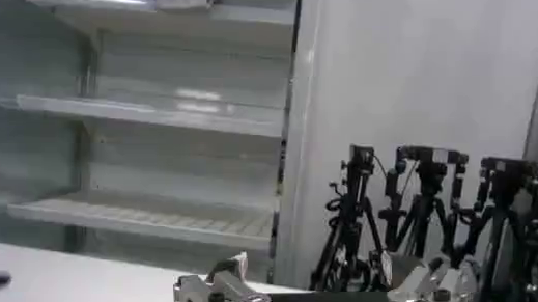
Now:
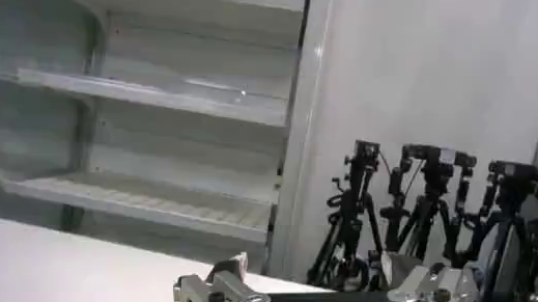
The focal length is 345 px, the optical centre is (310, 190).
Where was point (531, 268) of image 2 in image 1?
[526, 258]
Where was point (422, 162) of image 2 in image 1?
[416, 163]
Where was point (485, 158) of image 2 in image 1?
[477, 155]
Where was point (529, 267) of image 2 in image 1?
[524, 257]
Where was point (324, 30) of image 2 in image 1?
[313, 39]
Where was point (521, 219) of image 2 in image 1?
[515, 212]
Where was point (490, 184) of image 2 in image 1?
[483, 179]
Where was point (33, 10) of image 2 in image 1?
[28, 37]
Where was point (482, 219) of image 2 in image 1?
[477, 214]
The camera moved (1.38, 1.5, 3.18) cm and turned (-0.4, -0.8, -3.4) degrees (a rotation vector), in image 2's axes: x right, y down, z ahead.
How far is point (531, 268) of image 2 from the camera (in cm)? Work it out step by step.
Match in image 1: (526, 258)
Lens distortion: small
Corrected for the turn = (526, 258) rotated by (0.4, 0.8, 3.4) degrees = (528, 269)
Parallax in x = 528 - 531 = -3 px, too small to triangulate
Depth ≈ 108.1 cm
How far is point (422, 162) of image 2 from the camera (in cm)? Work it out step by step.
Match in image 1: (416, 163)
Lens distortion: small
Corrected for the turn = (416, 163) rotated by (0.4, 0.8, 3.4) degrees = (423, 167)
Parallax in y = 167 - 162 = 5 px, too small to triangulate
Depth ≈ 132.3 cm
